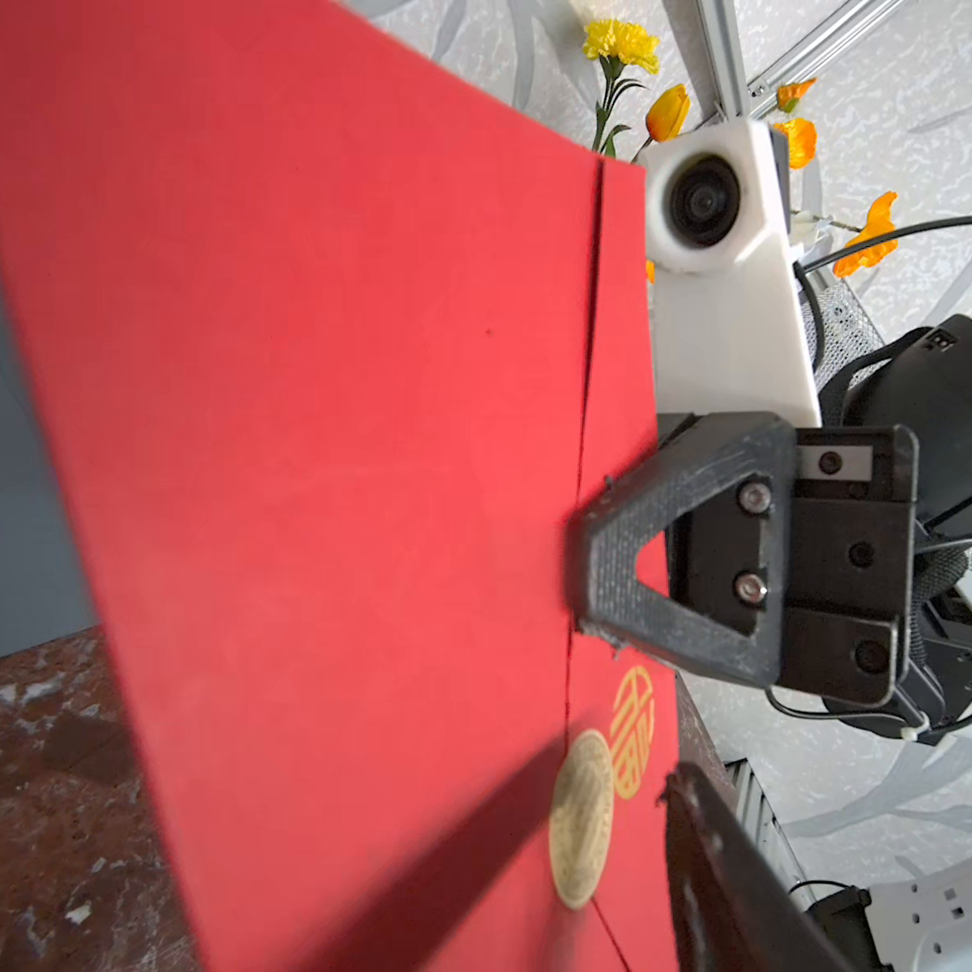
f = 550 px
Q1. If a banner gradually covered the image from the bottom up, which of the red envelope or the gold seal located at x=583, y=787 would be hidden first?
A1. the gold seal

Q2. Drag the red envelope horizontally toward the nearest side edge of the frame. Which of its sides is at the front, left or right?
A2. left

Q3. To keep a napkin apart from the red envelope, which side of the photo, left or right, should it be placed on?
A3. right

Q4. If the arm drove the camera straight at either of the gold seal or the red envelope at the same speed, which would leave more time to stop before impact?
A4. the gold seal

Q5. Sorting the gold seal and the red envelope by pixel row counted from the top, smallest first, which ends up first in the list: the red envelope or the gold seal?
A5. the red envelope

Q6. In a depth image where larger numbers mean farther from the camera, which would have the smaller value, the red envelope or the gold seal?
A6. the red envelope

